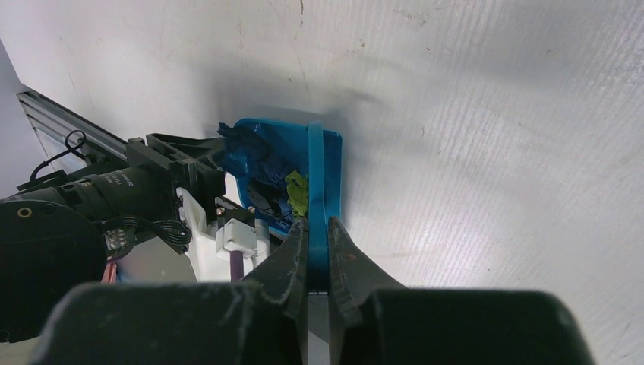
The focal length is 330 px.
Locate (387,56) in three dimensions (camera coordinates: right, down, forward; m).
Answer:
(0.045, -0.085, 0.218)

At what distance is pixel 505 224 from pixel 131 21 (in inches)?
15.95

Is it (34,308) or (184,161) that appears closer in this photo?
(34,308)

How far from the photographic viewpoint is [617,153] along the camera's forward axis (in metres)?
0.176

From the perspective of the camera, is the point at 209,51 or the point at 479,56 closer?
the point at 479,56

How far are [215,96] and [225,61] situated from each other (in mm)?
43

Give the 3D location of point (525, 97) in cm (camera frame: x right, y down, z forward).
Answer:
(11.8, -5.0, 18.7)

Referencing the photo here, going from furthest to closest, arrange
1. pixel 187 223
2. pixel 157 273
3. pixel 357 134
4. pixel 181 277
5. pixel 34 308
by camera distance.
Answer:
pixel 157 273, pixel 181 277, pixel 357 134, pixel 187 223, pixel 34 308

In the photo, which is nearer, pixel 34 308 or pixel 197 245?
pixel 34 308

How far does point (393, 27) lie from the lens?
0.208 meters

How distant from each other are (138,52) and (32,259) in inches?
11.92

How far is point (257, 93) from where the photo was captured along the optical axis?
297 millimetres

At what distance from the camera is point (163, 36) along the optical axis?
328 mm

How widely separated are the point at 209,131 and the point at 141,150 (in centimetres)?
11.1

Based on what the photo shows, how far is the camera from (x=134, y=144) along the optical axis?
26.2cm

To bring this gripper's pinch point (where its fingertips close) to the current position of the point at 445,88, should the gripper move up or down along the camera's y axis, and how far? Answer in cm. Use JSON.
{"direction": "up", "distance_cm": 7.9}

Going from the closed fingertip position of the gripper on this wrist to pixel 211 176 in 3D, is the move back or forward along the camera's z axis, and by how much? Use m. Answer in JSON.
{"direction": "forward", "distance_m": 0.086}

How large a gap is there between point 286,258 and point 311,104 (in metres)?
0.197

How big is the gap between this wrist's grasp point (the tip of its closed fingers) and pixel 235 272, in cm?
7.2

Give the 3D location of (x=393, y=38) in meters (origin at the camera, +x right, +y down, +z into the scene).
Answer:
(0.047, -0.094, 0.210)

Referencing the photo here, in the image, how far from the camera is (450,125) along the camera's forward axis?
8.56 inches

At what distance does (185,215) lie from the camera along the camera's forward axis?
0.753 feet

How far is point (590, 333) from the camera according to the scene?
0.764 ft

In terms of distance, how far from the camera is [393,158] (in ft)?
0.830

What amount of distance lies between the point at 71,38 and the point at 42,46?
0.100 m

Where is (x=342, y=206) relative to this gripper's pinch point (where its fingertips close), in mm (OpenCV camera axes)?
(22, 3, 156)

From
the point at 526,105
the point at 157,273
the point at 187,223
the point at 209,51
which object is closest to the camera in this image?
the point at 526,105
